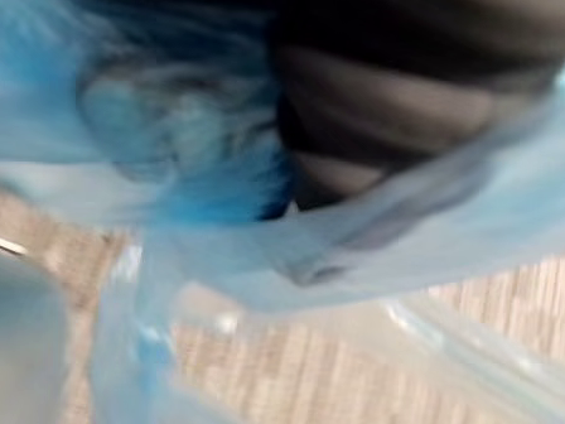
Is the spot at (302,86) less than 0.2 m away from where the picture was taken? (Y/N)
Y
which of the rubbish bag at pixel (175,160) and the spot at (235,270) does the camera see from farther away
The spot at (235,270) is deeper.
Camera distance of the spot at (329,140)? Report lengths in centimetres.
7.0 cm.
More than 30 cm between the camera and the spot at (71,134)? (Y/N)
N
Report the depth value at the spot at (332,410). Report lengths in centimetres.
75.1 cm.
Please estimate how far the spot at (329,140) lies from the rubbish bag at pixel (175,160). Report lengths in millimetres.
Straight line: 48 mm.
